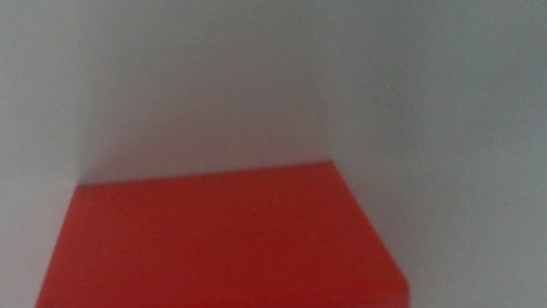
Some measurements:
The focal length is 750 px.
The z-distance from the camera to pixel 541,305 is 15.4 cm.
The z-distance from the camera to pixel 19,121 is 13.0 cm.
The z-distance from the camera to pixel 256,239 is 11.3 cm.
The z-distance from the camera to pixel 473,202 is 14.6 cm.
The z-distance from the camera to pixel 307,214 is 12.2 cm.
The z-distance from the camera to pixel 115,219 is 12.1 cm.
